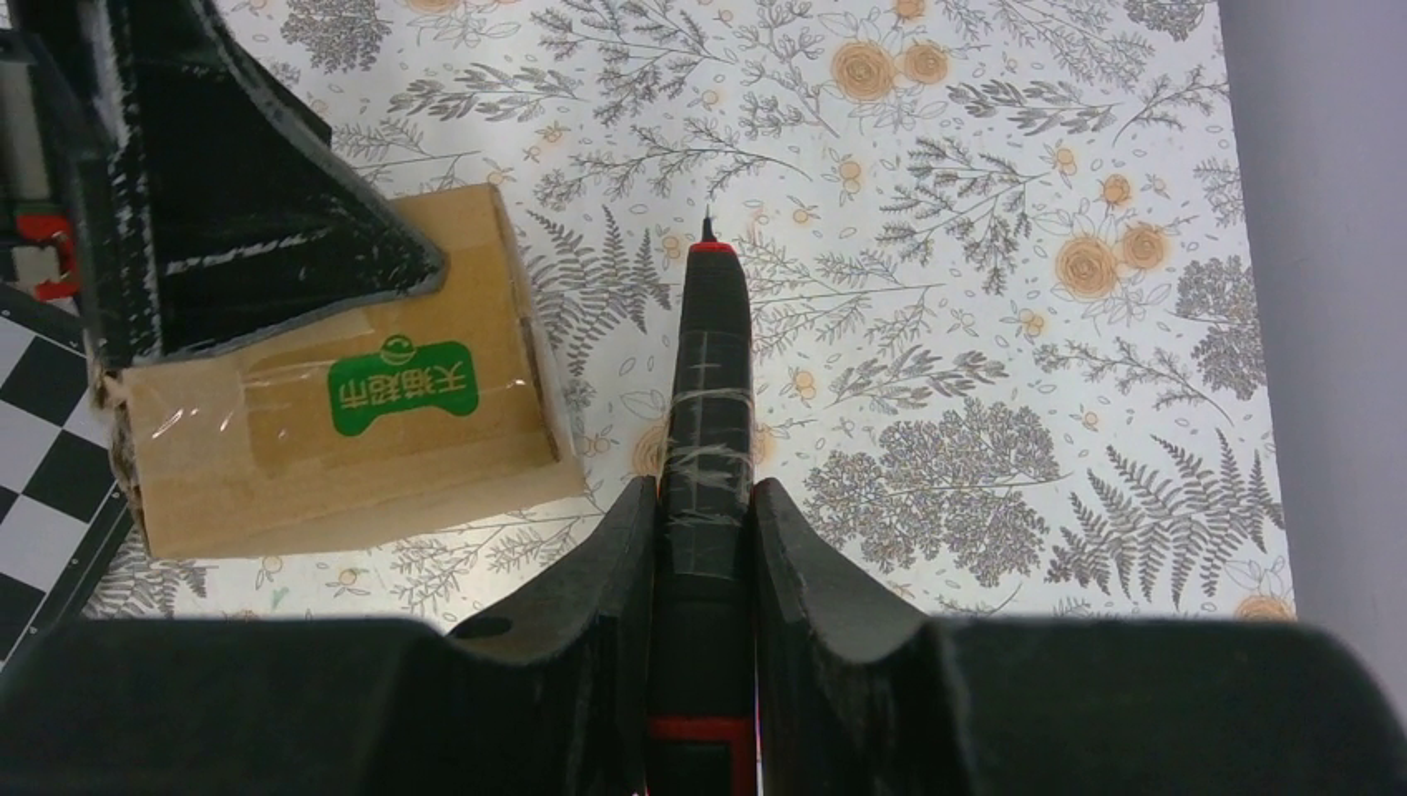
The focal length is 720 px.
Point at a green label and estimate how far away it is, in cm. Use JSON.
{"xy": [397, 380], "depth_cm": 21.3}
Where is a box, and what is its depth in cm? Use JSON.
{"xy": [364, 431], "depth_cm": 21.0}
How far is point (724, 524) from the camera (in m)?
0.13
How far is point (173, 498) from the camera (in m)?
0.20
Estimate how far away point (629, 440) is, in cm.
39.9
